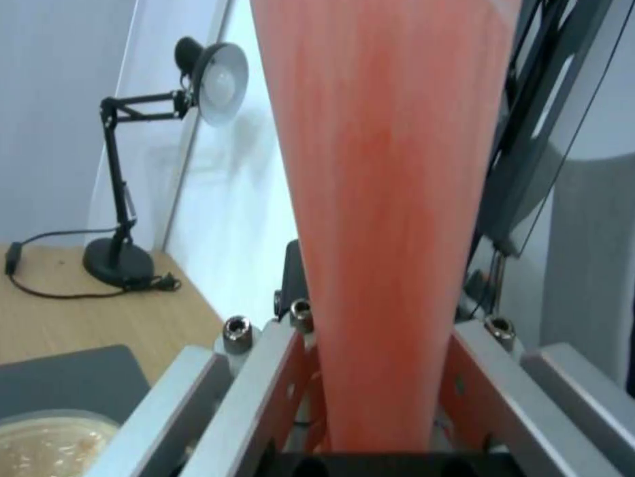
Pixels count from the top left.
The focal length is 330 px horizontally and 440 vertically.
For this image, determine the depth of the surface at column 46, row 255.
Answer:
681 mm.
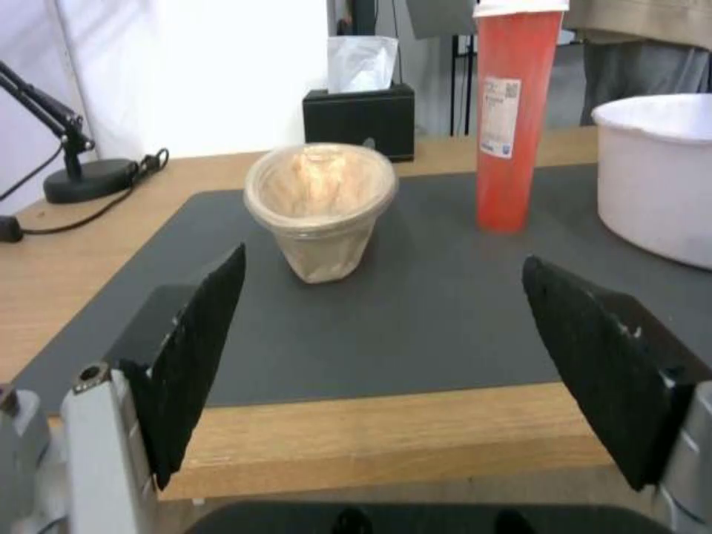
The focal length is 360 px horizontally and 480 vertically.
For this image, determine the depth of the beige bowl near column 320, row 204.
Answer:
438 mm.
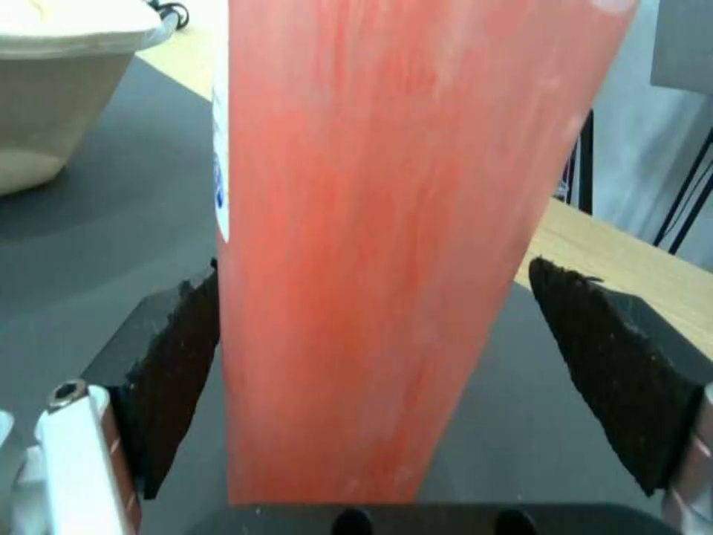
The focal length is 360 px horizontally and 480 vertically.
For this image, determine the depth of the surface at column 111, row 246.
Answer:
190 mm.
